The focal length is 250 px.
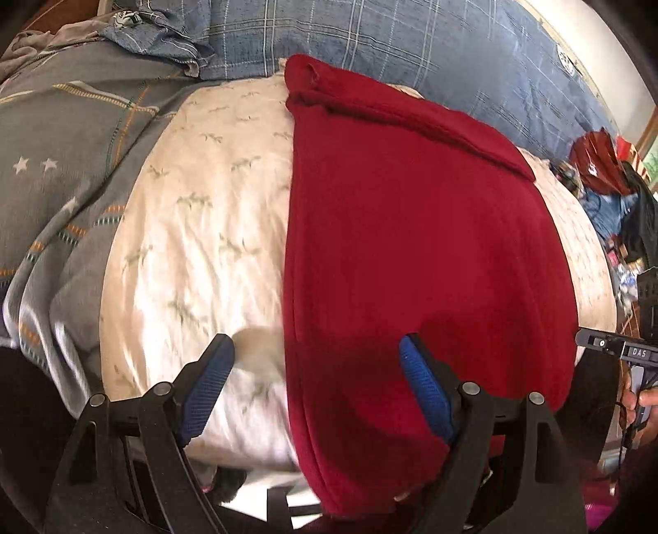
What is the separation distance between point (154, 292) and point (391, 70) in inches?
19.92

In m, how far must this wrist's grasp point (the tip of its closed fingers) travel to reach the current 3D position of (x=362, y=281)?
0.038

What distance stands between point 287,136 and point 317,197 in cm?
8.3

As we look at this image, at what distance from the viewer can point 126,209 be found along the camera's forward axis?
13.9 cm

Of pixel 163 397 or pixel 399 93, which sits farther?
pixel 399 93

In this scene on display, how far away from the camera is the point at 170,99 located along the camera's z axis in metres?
0.240

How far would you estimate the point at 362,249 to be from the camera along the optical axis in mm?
146

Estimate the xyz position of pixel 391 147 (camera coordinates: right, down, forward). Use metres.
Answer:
(0.068, -0.111, 0.206)

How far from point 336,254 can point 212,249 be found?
6.9cm

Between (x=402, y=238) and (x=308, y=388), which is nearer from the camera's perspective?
(x=308, y=388)

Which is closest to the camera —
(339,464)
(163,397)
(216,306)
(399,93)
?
(163,397)

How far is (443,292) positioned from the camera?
0.481 feet

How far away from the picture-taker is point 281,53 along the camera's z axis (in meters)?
0.317

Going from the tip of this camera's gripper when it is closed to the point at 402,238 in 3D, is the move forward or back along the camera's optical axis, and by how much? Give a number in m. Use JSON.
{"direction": "forward", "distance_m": 0.027}

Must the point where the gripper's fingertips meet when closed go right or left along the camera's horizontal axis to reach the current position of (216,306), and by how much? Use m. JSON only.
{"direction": "left", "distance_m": 0.050}

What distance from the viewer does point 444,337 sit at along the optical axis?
133 mm

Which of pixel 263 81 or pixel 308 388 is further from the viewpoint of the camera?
pixel 263 81

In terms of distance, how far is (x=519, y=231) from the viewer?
201 mm

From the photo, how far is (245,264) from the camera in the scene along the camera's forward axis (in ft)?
0.427

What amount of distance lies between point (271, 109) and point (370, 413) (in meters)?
0.271

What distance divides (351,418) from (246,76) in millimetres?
494

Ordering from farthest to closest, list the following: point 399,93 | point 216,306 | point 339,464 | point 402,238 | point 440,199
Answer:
point 399,93, point 440,199, point 402,238, point 216,306, point 339,464

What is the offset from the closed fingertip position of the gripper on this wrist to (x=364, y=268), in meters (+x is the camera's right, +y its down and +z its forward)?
(0.027, -0.035, 0.010)

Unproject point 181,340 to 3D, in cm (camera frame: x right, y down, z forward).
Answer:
(-6.7, 3.5, 10.9)

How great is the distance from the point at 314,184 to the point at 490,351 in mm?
163

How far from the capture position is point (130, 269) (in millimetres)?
119

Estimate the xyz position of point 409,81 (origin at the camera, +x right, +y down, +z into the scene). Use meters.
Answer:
(0.179, -0.364, 0.367)
